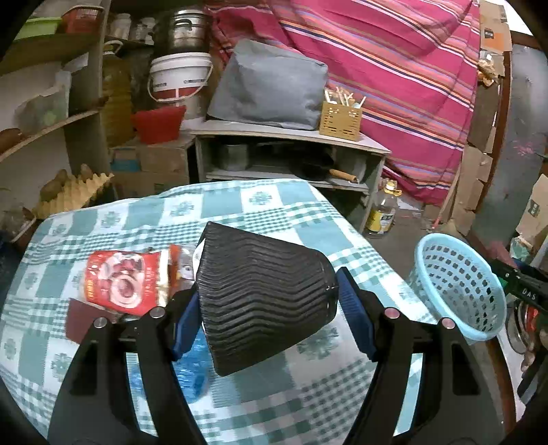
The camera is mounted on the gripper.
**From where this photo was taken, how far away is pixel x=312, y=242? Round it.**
34 centimeters

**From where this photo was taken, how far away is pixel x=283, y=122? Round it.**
78 centimeters

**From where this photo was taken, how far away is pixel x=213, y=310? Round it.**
9 centimeters

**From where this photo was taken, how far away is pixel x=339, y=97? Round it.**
70 centimeters

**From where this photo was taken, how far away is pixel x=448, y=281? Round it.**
36 centimeters

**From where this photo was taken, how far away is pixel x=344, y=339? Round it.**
20 centimeters

